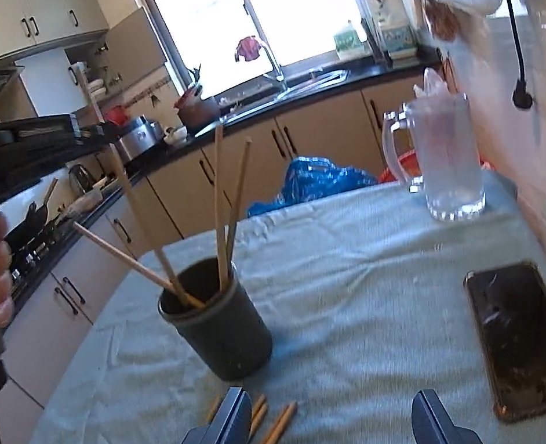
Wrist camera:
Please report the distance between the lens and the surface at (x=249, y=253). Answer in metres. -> Close to 0.546 metres.
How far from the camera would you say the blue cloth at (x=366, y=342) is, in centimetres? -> 30.2 centimetres, roughly.
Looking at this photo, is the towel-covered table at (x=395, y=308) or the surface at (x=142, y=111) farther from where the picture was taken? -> The surface at (x=142, y=111), I'd say.
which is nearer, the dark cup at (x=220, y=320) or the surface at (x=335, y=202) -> the dark cup at (x=220, y=320)
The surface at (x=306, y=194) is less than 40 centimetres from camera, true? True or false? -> false
